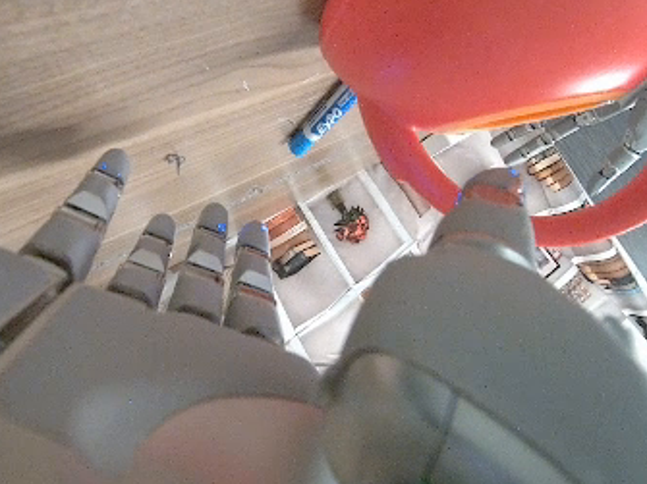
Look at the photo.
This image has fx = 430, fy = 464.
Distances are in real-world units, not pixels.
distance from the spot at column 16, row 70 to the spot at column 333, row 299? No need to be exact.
The direct distance between the spot at column 16, row 70 and the spot at column 333, row 299 works out to 0.78 m.
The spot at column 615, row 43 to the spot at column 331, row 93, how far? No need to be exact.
The real-world distance between the spot at column 615, row 43 and the spot at column 331, row 93 is approximately 0.20 m.
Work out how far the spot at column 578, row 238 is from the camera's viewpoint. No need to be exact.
The camera sees the spot at column 578, row 238 at a depth of 0.21 m.
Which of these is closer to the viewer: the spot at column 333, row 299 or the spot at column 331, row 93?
In the depth comparison of the spot at column 333, row 299 and the spot at column 331, row 93, the closer one is the spot at column 331, row 93.
